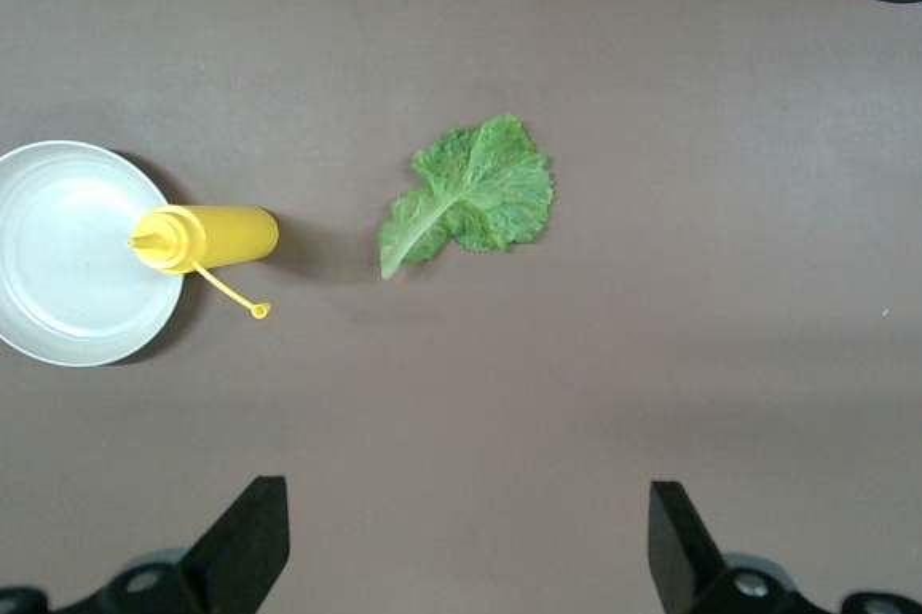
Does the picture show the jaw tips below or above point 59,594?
Above.

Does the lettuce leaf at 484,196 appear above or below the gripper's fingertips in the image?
Above.

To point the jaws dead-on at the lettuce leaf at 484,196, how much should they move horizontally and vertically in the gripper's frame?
1 cm left and 8 cm up.

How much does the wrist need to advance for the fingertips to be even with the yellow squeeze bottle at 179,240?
Roughly 25 cm.

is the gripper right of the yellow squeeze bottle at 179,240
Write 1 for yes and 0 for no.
1

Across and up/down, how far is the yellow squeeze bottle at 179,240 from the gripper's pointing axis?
21 cm left and 5 cm up.

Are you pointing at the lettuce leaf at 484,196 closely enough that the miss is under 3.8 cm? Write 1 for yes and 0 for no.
0

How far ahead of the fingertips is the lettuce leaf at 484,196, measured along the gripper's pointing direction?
Roughly 38 cm.

